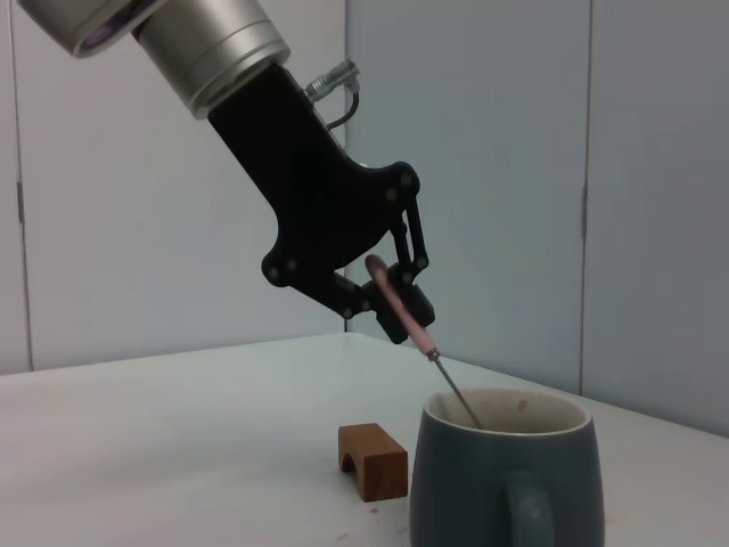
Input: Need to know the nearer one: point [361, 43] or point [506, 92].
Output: Point [506, 92] is the nearer one.
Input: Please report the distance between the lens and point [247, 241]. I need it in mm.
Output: The depth is 931 mm.
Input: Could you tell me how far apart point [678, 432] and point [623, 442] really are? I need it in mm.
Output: About 62 mm.
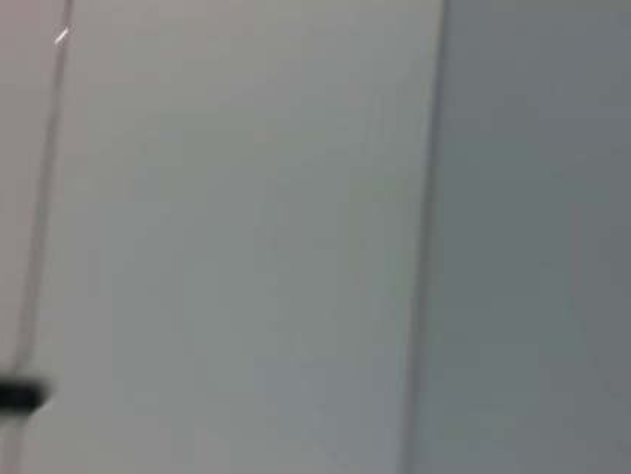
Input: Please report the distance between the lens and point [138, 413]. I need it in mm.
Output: The depth is 892 mm.
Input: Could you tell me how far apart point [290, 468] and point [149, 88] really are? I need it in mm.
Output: About 421 mm.
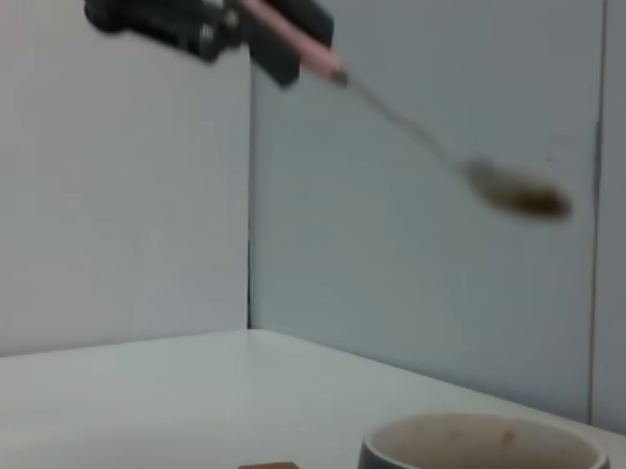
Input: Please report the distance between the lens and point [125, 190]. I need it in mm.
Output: The depth is 939 mm.
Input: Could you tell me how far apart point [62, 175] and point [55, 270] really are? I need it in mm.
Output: About 86 mm.
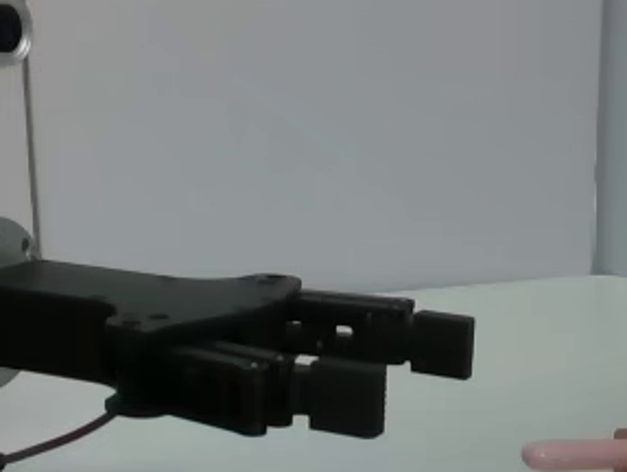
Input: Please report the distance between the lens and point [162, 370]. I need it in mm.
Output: The depth is 370 mm.
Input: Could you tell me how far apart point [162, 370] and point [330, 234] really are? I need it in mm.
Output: About 577 mm.
